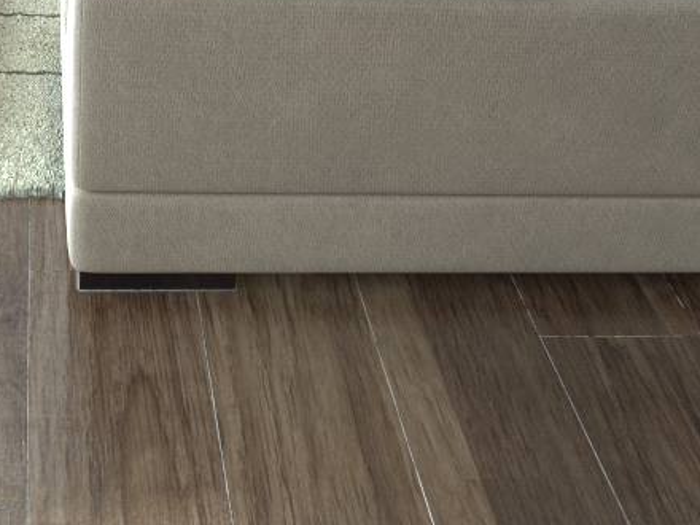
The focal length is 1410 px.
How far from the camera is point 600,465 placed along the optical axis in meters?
2.29

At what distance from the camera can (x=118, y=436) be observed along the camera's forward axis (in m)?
2.19

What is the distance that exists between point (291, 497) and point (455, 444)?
30cm

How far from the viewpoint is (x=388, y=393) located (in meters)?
2.37

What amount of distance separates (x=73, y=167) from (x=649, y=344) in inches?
41.9

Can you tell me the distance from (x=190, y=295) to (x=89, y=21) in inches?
22.4

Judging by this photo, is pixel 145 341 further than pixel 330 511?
Yes

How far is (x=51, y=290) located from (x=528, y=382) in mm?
845

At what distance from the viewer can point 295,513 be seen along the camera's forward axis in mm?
2109

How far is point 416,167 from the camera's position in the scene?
8.02ft

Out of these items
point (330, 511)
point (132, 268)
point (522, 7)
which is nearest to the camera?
point (330, 511)

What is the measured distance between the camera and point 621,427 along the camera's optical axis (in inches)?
93.6

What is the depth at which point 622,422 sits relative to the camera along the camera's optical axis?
7.83 ft

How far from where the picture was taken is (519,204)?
2530mm

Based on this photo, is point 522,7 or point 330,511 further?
point 522,7

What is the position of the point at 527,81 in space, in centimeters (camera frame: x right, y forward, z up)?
(29, 238, 30)

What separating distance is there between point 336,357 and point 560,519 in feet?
1.56

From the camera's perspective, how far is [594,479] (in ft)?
7.42

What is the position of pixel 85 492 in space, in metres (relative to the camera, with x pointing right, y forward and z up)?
(-0.39, 2.08, -0.34)

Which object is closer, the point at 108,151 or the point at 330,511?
the point at 330,511

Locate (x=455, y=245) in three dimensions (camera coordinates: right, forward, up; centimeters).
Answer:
(19, 255, 3)

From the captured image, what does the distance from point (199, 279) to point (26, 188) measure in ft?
1.45

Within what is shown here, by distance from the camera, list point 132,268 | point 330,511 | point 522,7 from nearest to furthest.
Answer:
point 330,511 → point 522,7 → point 132,268
